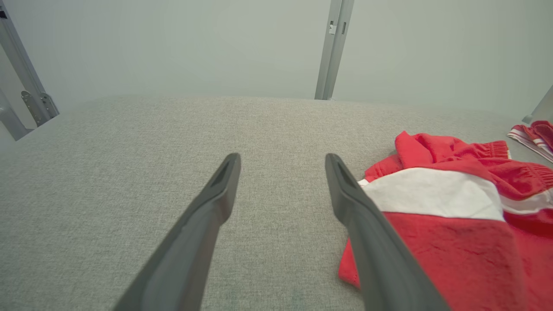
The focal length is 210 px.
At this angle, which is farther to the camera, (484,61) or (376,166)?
(484,61)

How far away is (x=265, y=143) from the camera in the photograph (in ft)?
0.975

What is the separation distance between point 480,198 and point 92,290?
0.300 meters

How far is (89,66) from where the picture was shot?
2.265 feet

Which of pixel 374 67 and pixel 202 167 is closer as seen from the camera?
pixel 202 167

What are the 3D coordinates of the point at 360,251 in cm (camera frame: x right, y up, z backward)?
(2.7, -3.3, -6.7)

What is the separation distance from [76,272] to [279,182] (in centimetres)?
19.0

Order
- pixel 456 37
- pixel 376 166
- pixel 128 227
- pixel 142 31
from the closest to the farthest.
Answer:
1. pixel 128 227
2. pixel 376 166
3. pixel 142 31
4. pixel 456 37

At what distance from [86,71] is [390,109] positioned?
3.112ft

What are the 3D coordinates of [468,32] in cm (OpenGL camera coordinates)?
(67.4, 40.4, -70.3)

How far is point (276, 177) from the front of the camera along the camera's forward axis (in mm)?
246

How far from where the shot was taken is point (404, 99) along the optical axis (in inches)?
33.10

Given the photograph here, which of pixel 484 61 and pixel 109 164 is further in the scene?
pixel 484 61

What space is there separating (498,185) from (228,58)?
0.723 metres

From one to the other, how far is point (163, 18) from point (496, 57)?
1.189 meters

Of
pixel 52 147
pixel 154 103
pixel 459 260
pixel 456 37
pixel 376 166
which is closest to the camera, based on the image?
pixel 459 260

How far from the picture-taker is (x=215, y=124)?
1.088 ft

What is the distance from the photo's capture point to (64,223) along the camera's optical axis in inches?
7.34

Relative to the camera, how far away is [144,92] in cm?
75.2

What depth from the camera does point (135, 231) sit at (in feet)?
0.610

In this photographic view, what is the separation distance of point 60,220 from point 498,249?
1.201 ft

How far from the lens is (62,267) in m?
0.158

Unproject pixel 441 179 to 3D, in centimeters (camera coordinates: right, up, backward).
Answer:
(13.1, -2.5, -16.3)
